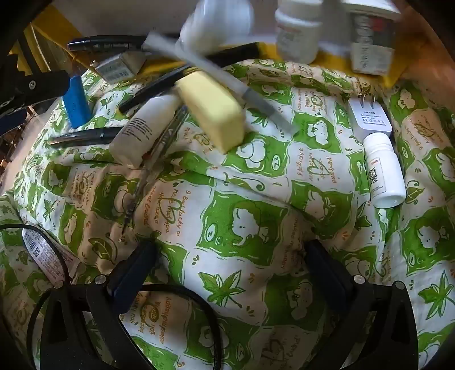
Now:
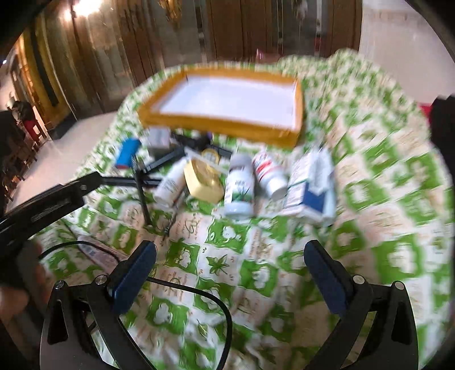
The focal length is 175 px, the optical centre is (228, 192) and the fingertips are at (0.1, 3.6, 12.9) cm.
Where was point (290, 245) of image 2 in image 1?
[342, 242]
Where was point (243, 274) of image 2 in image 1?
[270, 300]
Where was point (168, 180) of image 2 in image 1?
[135, 120]
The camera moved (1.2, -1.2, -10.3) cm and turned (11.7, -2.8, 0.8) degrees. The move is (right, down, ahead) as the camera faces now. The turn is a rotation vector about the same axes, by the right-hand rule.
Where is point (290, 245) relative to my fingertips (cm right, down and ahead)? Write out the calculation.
Match in image 1: (342, 242)
Lens distortion: too large to triangulate
Depth ≈ 18.5 cm
Right of the camera ≈ 7.0 cm
Down from the camera ≈ 6.0 cm
From the fingertips = (right, down, depth) - fingertips = (7.0, 6.0, 18.5) - (0.1, 3.6, 12.9) = (6.9, 2.4, 5.6) cm
Between the fingers? no
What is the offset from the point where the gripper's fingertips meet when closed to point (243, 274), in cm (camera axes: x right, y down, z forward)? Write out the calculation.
Match in image 1: (270, 300)
Lens distortion: large, but it has little effect on this depth
Without the rotation = (270, 300) rotated by (-11.7, 2.8, -0.8) degrees = (289, 359)
Disparity in y = 359 - 274 = 85 px
Pixels from centre = 359 - 192 = 167 px
Depth = (focal length × move down - pixels from centre × move ahead) / disparity = (175 × (-1.2) - 167 × (-10.3)) / 85 = (-210 - (-1720.1)) / 85 = 1510.1 / 85 = 17.8 cm
Right of the camera ≈ 1.6 cm
Down from the camera ≈ 9.0 cm
From the fingertips = (right, down, depth) - fingertips = (1.6, 9.0, 17.8) - (0.1, 3.6, 12.9) = (1.5, 5.4, 4.9) cm
Between the fingers? no
